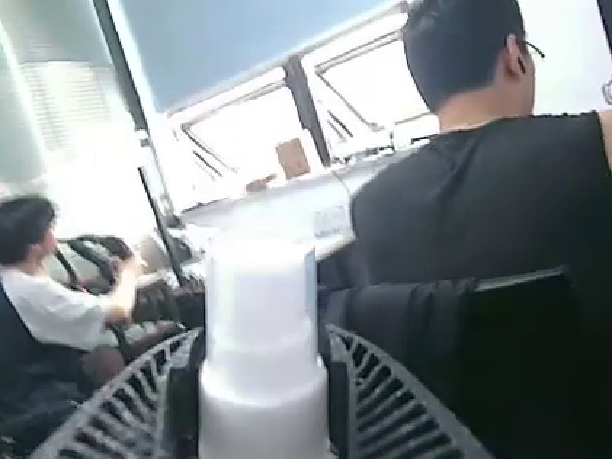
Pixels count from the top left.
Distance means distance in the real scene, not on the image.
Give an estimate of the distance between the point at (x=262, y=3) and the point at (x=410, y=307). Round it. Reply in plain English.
The point at (x=410, y=307) lies at a distance from the point at (x=262, y=3) of about 97 inches.
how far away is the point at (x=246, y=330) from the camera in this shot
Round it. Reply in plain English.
The depth of the point at (x=246, y=330) is 5 inches.
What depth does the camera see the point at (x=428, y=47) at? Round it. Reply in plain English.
The image puts the point at (x=428, y=47) at a depth of 38 inches.
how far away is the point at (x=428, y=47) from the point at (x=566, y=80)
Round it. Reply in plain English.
Measured point to point, the point at (x=566, y=80) and the point at (x=428, y=47) are 56 inches apart.
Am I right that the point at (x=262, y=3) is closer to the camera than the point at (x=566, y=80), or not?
no
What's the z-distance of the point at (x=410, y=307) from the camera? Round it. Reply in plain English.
The point at (x=410, y=307) lies at roughly 29 inches from the camera.
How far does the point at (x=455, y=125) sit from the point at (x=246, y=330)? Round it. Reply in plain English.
The estimated distance from the point at (x=455, y=125) to the point at (x=246, y=330) is 36 inches.
